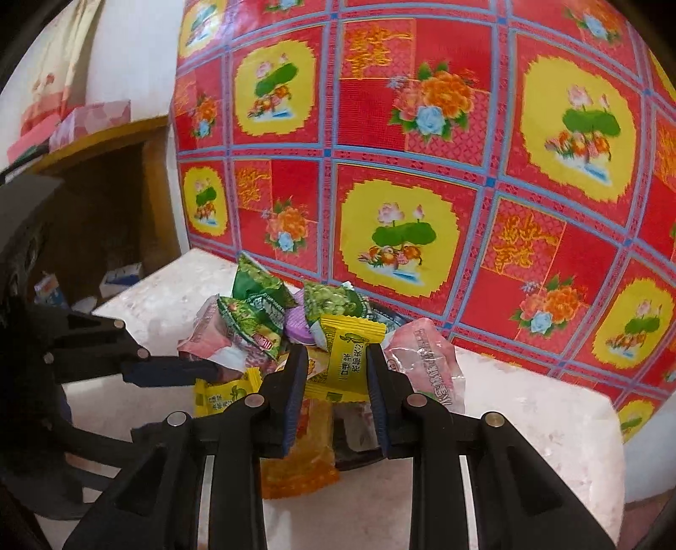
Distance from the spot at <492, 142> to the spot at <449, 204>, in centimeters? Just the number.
6.6
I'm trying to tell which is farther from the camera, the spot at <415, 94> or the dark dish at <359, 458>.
spot at <415, 94>
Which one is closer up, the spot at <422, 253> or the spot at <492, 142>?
spot at <492, 142>
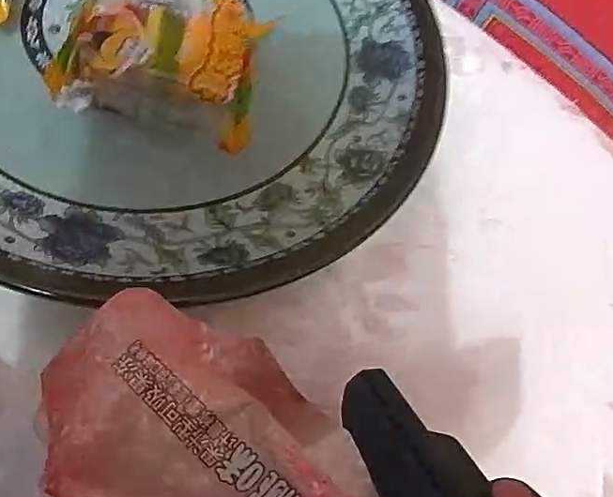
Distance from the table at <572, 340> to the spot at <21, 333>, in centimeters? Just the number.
15.5
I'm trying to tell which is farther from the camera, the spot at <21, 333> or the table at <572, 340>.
table at <572, 340>
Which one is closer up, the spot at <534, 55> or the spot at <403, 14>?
spot at <403, 14>
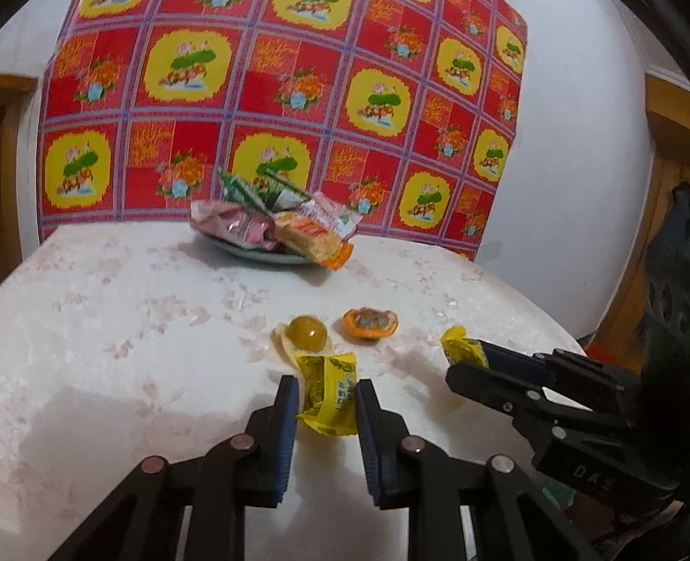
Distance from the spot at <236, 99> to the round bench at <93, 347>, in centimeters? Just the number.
35.7
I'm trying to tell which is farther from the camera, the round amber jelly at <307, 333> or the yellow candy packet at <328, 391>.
round amber jelly
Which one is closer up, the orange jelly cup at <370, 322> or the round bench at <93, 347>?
round bench
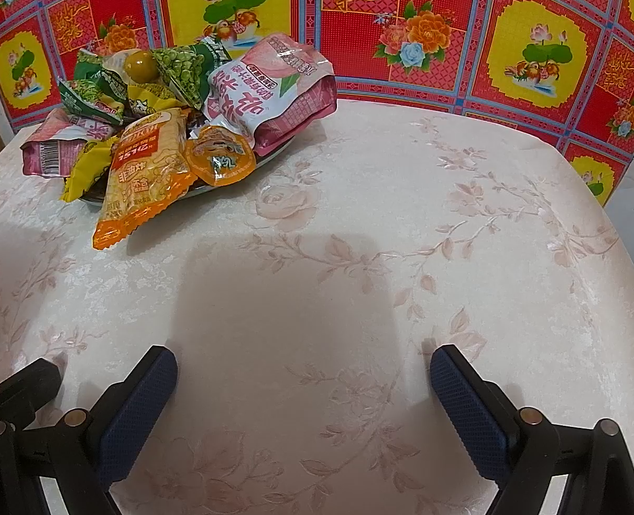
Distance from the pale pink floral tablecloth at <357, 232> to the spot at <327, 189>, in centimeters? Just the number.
3.6
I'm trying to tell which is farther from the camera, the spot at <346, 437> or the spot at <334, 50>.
spot at <334, 50>
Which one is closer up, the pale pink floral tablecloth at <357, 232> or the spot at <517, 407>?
spot at <517, 407>
